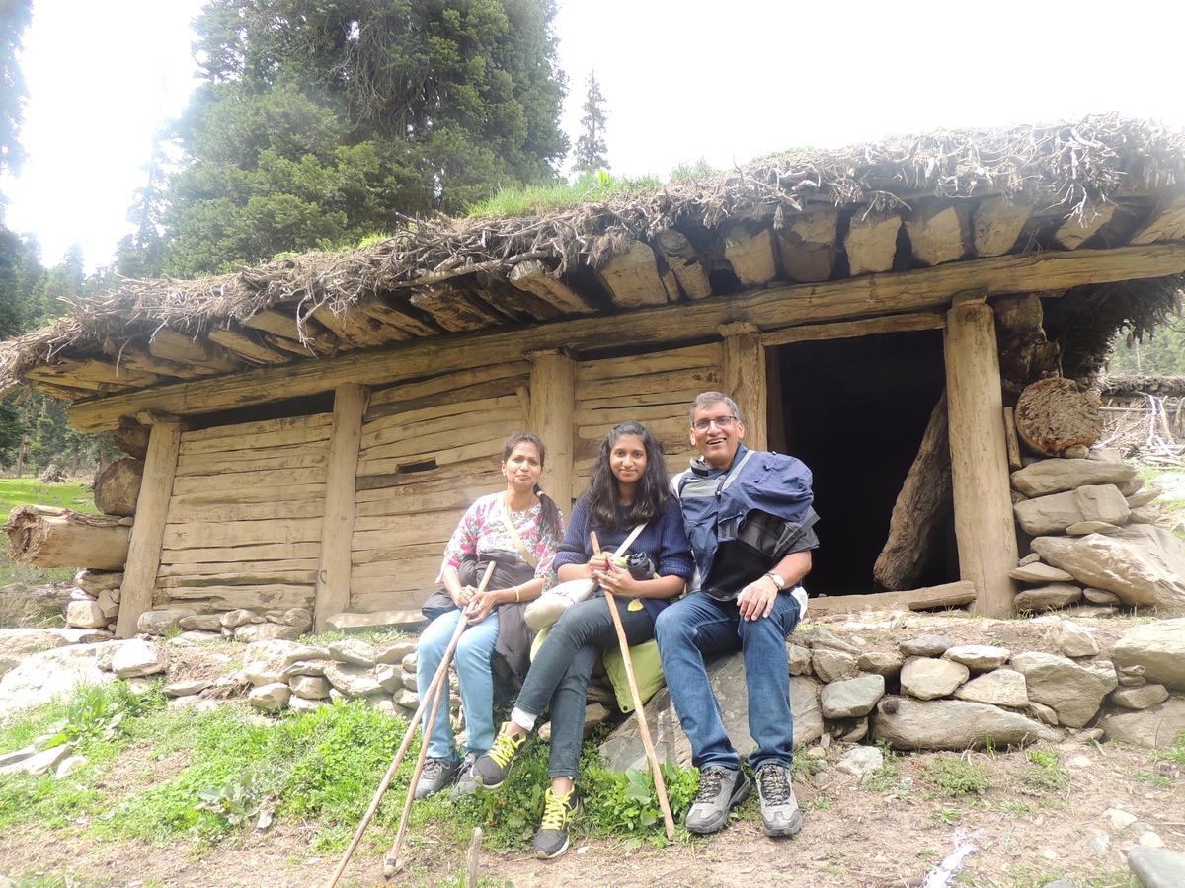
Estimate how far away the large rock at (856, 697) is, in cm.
322.9
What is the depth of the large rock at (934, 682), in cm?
321.1
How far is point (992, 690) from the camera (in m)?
3.141
